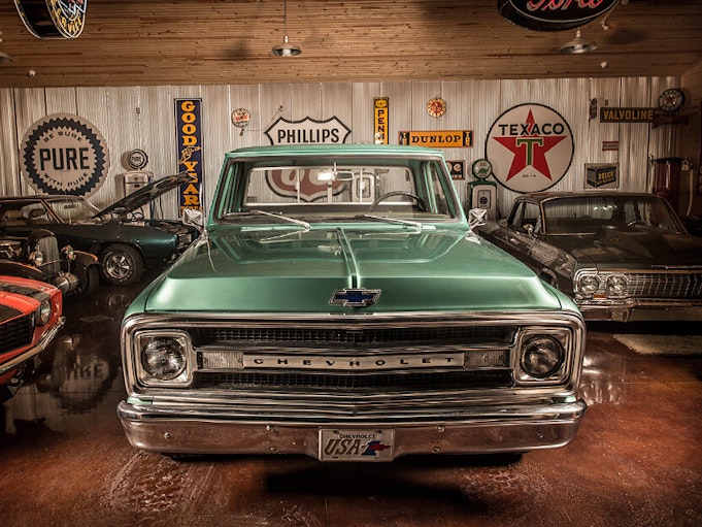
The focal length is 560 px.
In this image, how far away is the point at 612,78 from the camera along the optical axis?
11.1 meters

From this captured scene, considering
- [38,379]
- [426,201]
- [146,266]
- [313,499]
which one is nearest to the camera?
[313,499]

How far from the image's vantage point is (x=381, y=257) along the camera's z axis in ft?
7.73

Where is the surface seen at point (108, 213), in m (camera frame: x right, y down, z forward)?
(-3.69, -0.75, 8.48)

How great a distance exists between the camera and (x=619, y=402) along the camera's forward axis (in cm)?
365

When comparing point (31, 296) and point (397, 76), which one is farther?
point (397, 76)

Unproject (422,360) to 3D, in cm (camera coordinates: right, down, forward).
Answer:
(26, 36, 207)

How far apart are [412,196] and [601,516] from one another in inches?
78.6

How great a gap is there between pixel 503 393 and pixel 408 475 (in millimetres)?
841

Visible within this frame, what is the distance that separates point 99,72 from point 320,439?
10598mm

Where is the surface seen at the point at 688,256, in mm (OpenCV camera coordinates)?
(2940, -63, 4852)

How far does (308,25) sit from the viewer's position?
885 cm

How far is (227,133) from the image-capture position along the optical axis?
11.3m

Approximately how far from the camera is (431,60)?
10.1 meters

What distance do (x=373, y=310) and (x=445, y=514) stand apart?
102 cm

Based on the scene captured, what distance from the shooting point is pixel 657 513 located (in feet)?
7.89

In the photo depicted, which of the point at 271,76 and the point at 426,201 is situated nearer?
the point at 426,201

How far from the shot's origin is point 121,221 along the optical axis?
8.16m

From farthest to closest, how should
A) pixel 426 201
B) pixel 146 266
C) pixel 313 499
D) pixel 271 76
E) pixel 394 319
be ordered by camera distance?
1. pixel 271 76
2. pixel 146 266
3. pixel 426 201
4. pixel 313 499
5. pixel 394 319

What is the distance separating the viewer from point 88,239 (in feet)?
24.9

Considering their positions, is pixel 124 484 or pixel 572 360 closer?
pixel 572 360

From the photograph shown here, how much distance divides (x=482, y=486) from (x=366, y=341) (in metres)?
1.06

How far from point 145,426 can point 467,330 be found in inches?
49.0
